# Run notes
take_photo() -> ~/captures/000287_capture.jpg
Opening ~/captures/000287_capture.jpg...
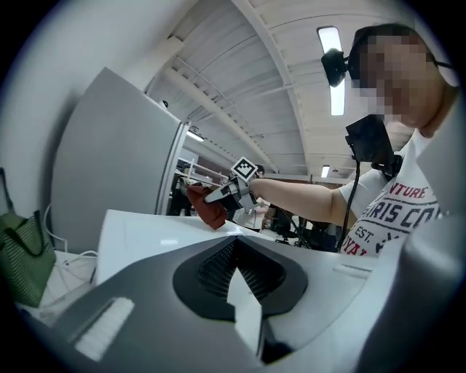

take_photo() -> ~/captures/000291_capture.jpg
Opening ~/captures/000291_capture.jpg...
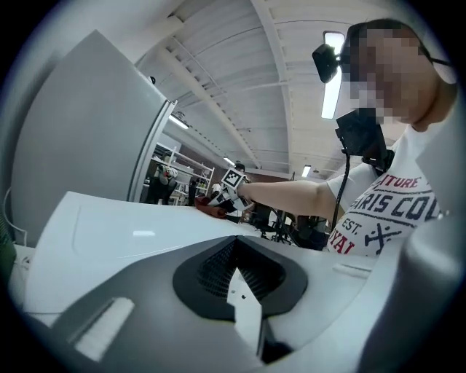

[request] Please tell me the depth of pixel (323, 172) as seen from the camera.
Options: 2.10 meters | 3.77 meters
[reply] 3.77 meters
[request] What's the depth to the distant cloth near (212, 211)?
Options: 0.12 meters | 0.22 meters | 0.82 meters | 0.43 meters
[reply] 0.43 meters
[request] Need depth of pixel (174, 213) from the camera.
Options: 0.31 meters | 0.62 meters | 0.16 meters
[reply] 0.31 meters
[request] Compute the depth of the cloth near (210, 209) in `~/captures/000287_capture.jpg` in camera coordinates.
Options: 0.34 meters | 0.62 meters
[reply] 0.34 meters
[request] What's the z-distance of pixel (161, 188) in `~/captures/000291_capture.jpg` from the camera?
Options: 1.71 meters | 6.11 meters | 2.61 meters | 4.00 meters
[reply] 1.71 meters
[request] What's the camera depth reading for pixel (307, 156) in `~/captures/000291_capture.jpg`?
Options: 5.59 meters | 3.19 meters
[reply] 3.19 meters
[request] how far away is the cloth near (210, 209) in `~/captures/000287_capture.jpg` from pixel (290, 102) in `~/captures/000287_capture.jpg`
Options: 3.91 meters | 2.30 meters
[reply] 2.30 meters
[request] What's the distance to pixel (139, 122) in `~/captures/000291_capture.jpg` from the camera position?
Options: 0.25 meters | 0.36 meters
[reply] 0.36 meters
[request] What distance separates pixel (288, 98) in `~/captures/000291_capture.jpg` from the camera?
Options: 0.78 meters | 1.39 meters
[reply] 1.39 meters
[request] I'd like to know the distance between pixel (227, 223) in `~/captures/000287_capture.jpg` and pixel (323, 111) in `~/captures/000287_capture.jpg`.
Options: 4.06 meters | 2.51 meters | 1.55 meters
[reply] 2.51 meters
